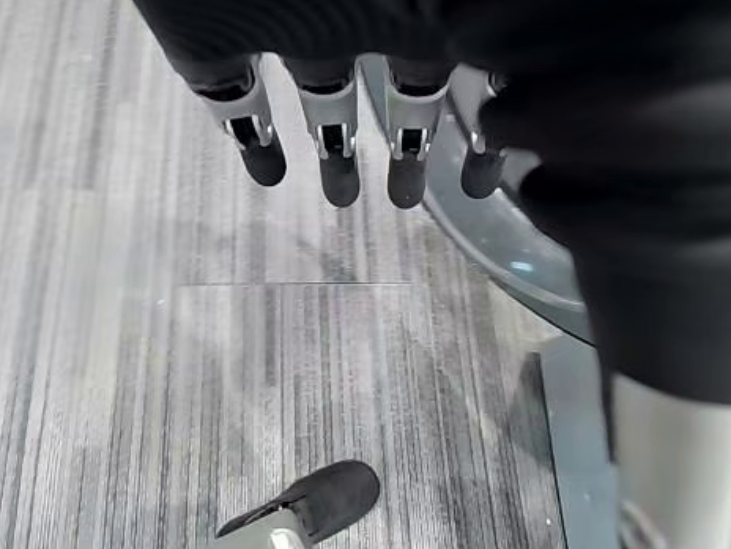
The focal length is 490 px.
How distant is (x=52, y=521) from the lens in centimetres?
52.9

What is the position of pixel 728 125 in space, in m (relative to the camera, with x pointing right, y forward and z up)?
(0.037, 0.048, 0.015)

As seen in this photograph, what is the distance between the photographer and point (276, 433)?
586 mm

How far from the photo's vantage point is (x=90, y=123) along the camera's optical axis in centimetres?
68.7

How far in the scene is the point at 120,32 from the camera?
29.31 inches

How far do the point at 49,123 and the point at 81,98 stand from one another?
55 millimetres

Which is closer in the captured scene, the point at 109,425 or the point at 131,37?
the point at 109,425

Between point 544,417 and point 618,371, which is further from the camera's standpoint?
point 544,417

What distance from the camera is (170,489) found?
55.4cm

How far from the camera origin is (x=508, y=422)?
2.029 ft

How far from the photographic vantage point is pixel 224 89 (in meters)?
0.120

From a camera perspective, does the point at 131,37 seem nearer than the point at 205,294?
No

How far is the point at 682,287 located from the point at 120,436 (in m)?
0.619

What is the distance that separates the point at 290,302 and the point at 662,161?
0.602 m

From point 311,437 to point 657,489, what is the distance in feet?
1.775

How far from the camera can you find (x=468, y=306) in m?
0.665

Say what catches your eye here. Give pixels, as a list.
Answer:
- floor [54,332]

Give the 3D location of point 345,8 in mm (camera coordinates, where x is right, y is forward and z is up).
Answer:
(-3, 73, 40)
